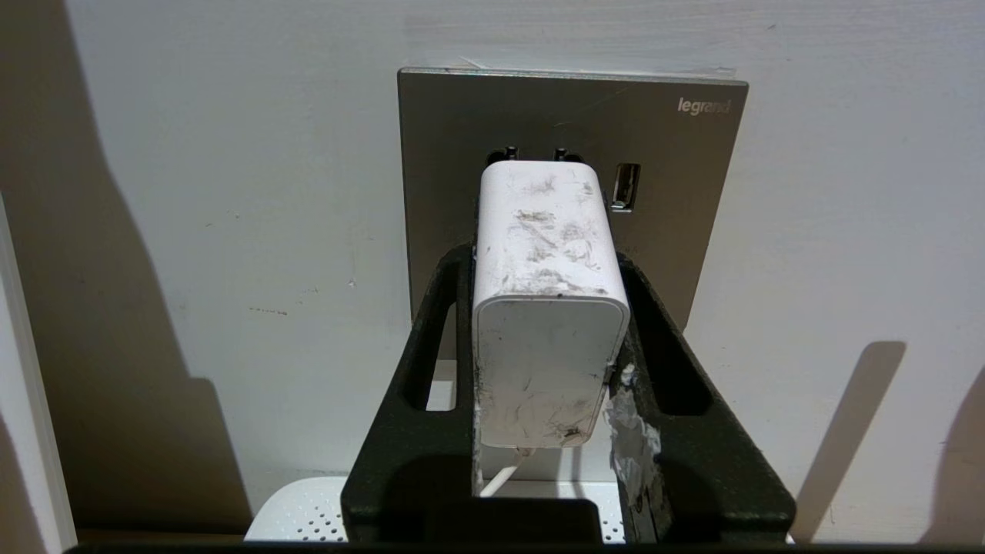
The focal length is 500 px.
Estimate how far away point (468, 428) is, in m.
0.080
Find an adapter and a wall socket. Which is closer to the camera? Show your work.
Adapter: pixel (549, 308), depth ≈ 9.3 cm
Wall socket: pixel (676, 193), depth ≈ 14.1 cm
Depths: 9.3 < 14.1
Answer: adapter
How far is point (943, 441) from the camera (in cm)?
18.7
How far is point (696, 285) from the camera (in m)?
0.156
